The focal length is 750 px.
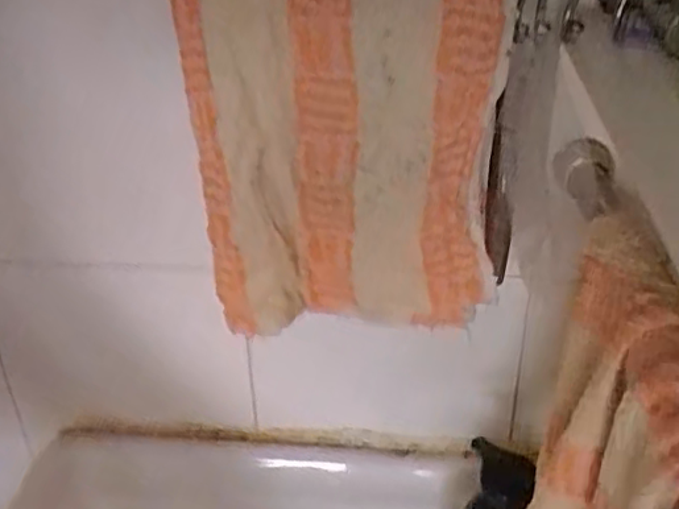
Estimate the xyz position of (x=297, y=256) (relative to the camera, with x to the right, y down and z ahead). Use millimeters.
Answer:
(-24, 1, 421)

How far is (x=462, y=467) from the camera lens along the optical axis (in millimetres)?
587

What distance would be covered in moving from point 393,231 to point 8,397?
15.37 inches

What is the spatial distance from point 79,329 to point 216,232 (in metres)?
0.232

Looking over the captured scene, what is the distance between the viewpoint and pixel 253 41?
35.7cm

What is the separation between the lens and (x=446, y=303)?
1.398 ft

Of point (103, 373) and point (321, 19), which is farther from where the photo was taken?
point (103, 373)

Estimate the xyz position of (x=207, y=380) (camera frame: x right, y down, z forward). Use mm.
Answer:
(-102, 97, 587)

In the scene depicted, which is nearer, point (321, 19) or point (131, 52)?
point (321, 19)

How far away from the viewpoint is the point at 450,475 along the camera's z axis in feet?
1.920

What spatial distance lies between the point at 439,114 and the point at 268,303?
0.137m

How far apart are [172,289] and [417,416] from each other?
20.6 cm

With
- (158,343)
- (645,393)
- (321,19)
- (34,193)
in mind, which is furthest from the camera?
(158,343)

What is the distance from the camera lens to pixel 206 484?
0.606 metres

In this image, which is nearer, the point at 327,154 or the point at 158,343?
the point at 327,154

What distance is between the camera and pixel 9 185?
50.8 centimetres

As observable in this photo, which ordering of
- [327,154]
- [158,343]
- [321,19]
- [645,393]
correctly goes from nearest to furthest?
[645,393], [321,19], [327,154], [158,343]

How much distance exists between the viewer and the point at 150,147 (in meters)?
0.448

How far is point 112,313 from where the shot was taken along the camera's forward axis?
56.3 centimetres

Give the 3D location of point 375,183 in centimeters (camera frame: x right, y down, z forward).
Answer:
(1.8, -3.7, 38.9)

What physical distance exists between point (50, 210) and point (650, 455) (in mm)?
412

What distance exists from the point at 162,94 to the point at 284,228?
0.100 metres

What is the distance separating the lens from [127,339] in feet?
1.889
